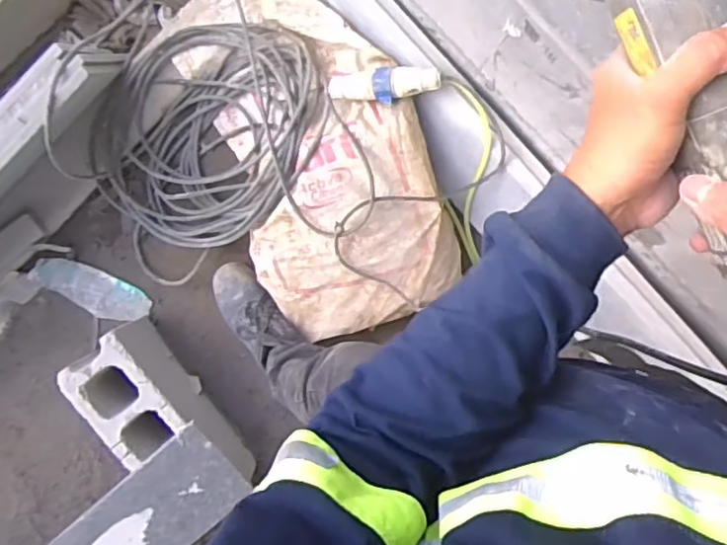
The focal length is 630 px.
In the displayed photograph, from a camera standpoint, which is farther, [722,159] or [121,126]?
[121,126]

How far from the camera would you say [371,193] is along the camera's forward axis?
1126 millimetres

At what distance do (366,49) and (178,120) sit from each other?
43.7 cm

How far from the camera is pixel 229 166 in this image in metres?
1.318

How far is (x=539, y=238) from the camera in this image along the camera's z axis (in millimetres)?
349

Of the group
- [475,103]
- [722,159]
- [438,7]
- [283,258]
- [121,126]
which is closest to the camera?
[722,159]

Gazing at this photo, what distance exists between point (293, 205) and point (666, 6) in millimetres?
890

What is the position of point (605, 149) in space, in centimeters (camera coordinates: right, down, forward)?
(13.2, -6.7, 34.4)

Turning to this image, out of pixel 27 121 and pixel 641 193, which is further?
pixel 27 121

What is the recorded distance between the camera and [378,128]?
112.8 centimetres

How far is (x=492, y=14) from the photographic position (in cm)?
79.6

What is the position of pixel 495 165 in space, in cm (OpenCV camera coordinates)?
(23.5, -19.1, 112.3)

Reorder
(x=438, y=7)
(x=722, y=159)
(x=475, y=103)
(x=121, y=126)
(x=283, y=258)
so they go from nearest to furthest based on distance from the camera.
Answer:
(x=722, y=159) < (x=438, y=7) < (x=475, y=103) < (x=283, y=258) < (x=121, y=126)

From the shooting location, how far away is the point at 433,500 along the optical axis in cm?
34.6

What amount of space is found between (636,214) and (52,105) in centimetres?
99.5

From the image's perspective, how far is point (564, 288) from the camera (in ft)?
1.164

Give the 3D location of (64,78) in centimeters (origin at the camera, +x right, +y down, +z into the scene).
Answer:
(-49.8, -32.4, 105.2)

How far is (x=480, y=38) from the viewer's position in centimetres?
90.6

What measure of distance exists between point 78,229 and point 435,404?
121.8cm

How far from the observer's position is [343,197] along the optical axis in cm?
114.5

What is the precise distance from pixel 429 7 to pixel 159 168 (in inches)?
25.86

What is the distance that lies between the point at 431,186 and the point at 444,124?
11.2 centimetres

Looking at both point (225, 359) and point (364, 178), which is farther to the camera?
point (225, 359)
